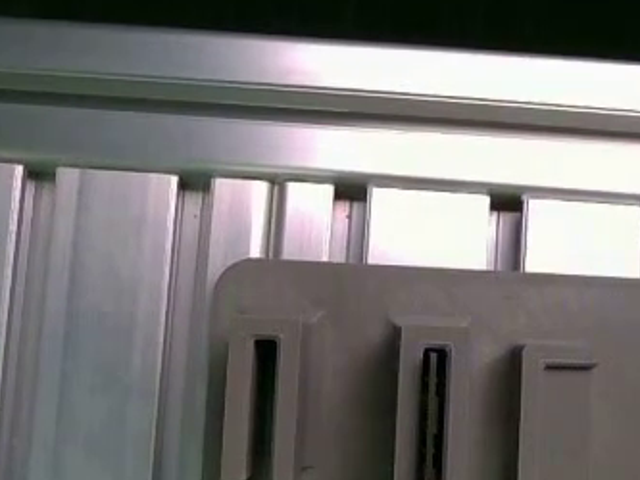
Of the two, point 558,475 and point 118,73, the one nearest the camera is point 558,475.
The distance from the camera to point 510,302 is 18.0 cm.
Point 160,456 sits 18.5 cm from the camera.
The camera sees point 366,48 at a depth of 19.5 cm.
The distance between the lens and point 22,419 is 18.8 cm.
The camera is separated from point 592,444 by 17.5 cm.
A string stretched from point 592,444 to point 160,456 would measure 10.4 cm.
